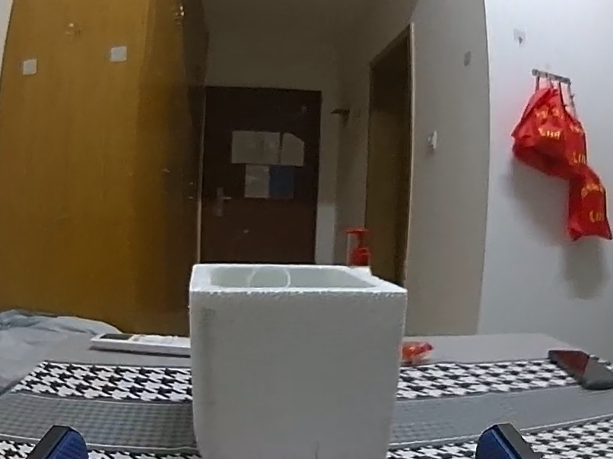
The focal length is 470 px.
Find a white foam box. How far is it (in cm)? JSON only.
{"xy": [296, 350], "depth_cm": 35.7}
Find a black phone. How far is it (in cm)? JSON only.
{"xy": [579, 364], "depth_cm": 63.5}
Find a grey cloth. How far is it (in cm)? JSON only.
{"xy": [8, 346], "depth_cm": 133.1}
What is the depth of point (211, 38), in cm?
380.8
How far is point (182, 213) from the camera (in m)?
3.043
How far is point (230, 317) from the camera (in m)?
0.344
